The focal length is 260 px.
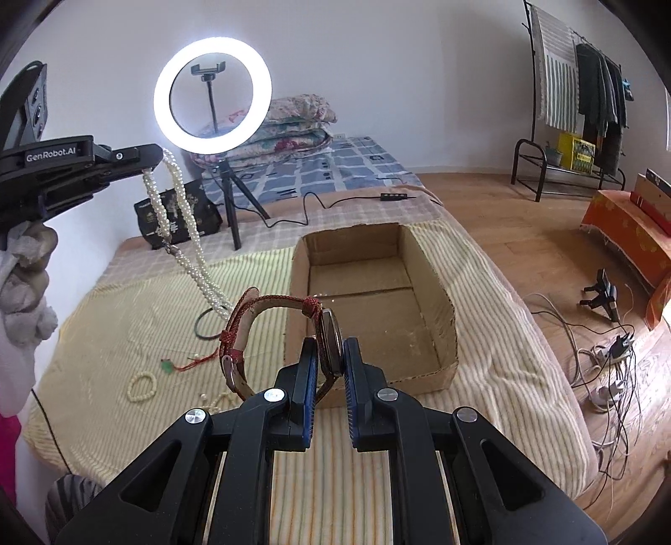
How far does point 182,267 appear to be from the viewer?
502 mm

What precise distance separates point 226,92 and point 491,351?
1.816 metres

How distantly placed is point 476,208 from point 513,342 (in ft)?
3.945

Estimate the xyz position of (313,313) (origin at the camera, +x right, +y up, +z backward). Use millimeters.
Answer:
(-7, -15, -113)

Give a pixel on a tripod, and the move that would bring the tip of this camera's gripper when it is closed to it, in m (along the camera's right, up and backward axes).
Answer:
[229,195], offset (-0.219, 0.218, -0.381)

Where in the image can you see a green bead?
(167,365)

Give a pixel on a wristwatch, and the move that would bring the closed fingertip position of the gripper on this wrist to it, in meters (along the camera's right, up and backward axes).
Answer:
(329,342), offset (-0.001, 0.009, 0.019)

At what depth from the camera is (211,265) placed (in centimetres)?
48.7

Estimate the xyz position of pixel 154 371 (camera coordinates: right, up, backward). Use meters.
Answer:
(-0.261, -0.138, -0.302)

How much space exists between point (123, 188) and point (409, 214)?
930 millimetres

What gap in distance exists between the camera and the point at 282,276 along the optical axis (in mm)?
429

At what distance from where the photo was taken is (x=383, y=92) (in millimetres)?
1324

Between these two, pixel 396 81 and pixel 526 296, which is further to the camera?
pixel 396 81

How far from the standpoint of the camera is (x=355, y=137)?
4.898ft

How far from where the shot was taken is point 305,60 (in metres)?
1.164

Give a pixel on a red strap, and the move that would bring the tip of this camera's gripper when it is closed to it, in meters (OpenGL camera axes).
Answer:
(238, 335), offset (-0.040, 0.012, 0.025)

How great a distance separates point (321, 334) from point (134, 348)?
16.20 inches

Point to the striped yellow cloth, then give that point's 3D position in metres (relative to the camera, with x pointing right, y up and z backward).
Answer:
(126, 310), at (-0.424, -0.066, -0.413)

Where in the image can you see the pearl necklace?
(187,214)

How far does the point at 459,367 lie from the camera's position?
26.0cm

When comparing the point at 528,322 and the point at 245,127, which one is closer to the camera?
the point at 528,322

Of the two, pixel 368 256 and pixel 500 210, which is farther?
pixel 500 210

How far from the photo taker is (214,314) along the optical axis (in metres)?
0.381
